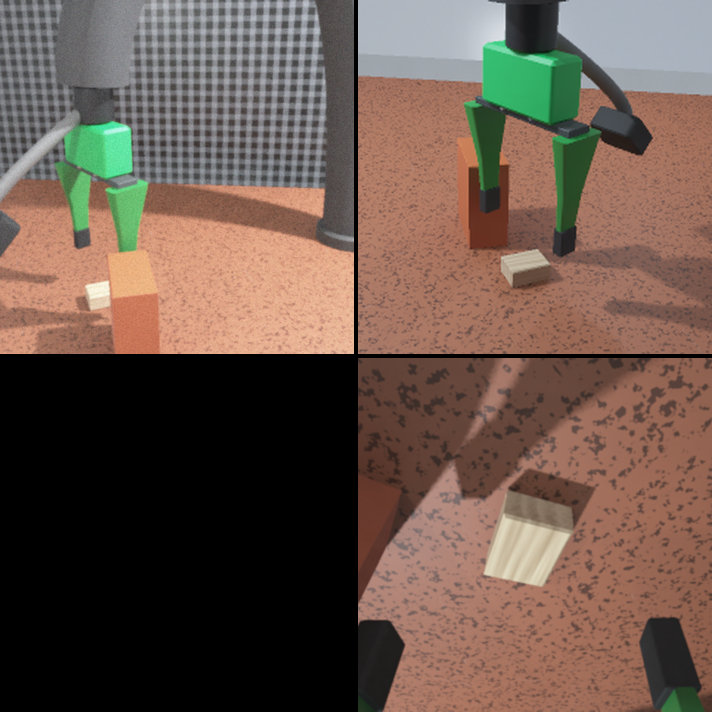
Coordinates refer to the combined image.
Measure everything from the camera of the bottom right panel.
> Is the point at column 442, row 363 more remote from the camera than the block at column 528, row 538?
no
> Let me know the depth of the point at column 489, row 405. [inches]
4.5 inches
> What's the length of the vector from the point at column 489, row 405 to the block at column 528, row 538? [inches]
2.1 inches
